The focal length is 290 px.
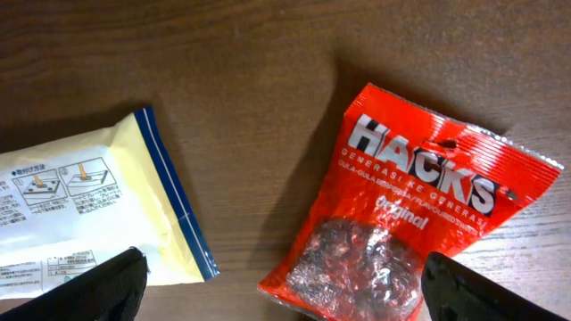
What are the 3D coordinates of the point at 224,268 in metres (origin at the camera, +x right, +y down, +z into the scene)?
(-0.046, 0.086, 0.228)

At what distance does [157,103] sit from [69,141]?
0.06 meters

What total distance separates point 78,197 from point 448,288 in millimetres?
204

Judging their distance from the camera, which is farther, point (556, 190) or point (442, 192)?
point (556, 190)

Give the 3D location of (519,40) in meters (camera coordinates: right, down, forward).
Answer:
(0.125, -0.063, 0.151)

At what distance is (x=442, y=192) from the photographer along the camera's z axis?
0.510 ft

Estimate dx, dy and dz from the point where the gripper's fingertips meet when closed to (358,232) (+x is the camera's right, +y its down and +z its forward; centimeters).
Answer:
(4.4, 0.7, 7.2)

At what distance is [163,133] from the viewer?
19.1 centimetres

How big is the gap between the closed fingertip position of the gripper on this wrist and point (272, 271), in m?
0.12

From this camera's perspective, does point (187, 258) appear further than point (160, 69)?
Yes

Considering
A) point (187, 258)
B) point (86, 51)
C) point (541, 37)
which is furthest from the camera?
point (187, 258)

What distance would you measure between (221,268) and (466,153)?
18.7 centimetres

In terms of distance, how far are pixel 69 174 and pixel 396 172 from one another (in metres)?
0.20

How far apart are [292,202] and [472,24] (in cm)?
14.6

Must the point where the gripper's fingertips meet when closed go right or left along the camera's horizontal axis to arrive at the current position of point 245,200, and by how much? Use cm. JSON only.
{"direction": "left", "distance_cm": 2.6}

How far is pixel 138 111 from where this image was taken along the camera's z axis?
17.9 centimetres

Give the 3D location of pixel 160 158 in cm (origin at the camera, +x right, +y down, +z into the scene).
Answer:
(-8.0, -0.1, 18.8)

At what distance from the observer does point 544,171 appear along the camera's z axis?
5.86 inches

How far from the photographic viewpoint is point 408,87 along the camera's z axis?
165 mm

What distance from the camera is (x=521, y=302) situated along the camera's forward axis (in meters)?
0.06

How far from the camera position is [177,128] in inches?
7.43

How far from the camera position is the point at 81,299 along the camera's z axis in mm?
66

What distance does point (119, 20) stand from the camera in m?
0.17

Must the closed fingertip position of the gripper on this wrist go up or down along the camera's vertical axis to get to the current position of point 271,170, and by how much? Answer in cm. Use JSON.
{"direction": "up", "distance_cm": 2.7}

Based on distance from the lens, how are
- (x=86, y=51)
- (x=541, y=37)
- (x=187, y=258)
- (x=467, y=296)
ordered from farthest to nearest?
(x=187, y=258)
(x=86, y=51)
(x=541, y=37)
(x=467, y=296)

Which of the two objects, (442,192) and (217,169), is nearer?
(442,192)

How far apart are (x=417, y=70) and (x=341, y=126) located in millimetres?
52
